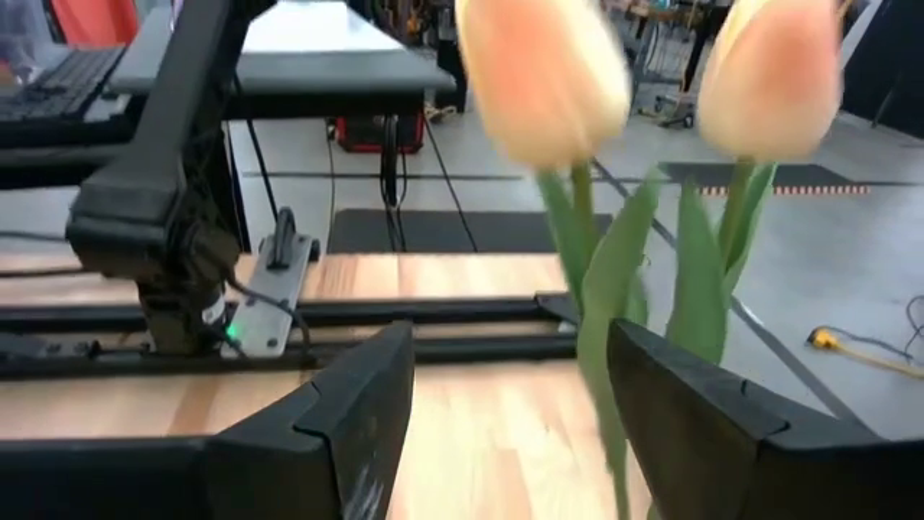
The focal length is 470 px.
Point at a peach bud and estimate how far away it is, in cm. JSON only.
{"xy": [540, 48], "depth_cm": 8.7}
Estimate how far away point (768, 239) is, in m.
2.526
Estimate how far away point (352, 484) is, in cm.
6.6
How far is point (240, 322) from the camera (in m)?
0.408
